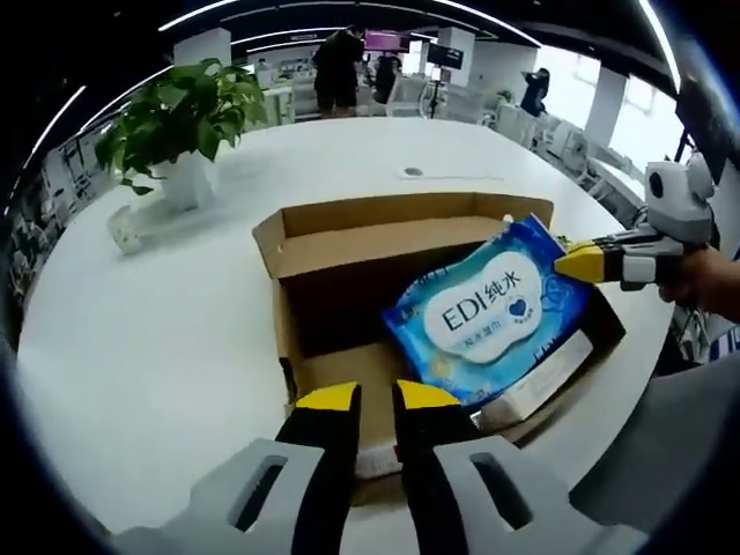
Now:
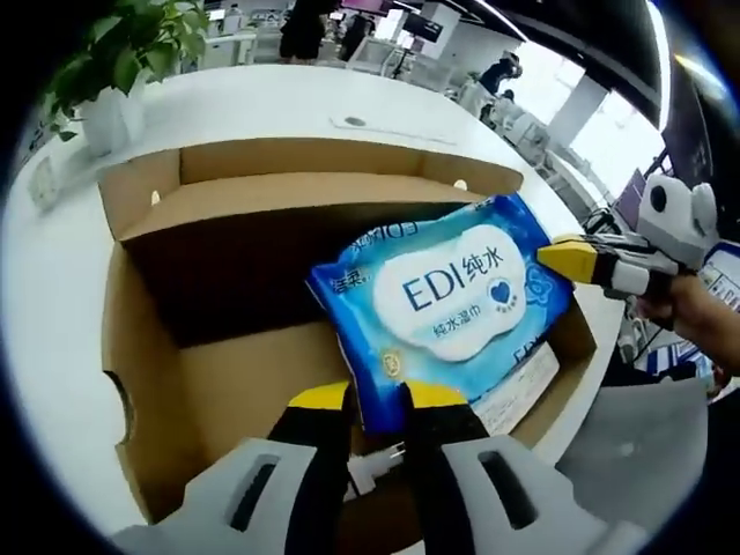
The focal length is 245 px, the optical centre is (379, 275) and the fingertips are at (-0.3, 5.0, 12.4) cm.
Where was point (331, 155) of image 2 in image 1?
[397, 209]
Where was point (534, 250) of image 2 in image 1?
[552, 263]
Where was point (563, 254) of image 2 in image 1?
[576, 261]
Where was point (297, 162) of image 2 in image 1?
[370, 217]
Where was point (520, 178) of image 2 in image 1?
[552, 206]
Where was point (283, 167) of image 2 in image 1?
[360, 221]
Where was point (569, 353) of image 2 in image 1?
[601, 340]
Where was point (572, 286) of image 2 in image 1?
[594, 286]
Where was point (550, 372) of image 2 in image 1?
[584, 355]
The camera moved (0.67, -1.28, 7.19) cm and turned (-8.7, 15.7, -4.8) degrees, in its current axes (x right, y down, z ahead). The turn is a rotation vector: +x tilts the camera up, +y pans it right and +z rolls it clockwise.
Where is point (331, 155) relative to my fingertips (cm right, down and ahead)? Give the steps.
In image 1: (397, 209)
Lens distortion: too large to triangulate
Depth by eye ~ 24.5 cm
Right of the camera ~ -5.3 cm
Down from the camera ~ -13.2 cm
Offset = (right, down, depth) - fingertips = (-5.3, -13.2, 24.5) - (-0.3, 5.0, 12.4) = (-5.0, -18.2, 12.1) cm
Would the fingertips close on that exact spot? no
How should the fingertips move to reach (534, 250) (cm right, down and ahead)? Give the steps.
In image 1: (552, 263)
Lens distortion: too large to triangulate
Depth by eye ~ 15.8 cm
Right of the camera ~ 11.8 cm
Down from the camera ~ -1.9 cm
Offset = (right, down, depth) - fingertips = (11.8, -1.9, 15.8) - (-0.3, 5.0, 12.4) = (12.1, -6.9, 3.4) cm
Would the fingertips close on that exact spot? no
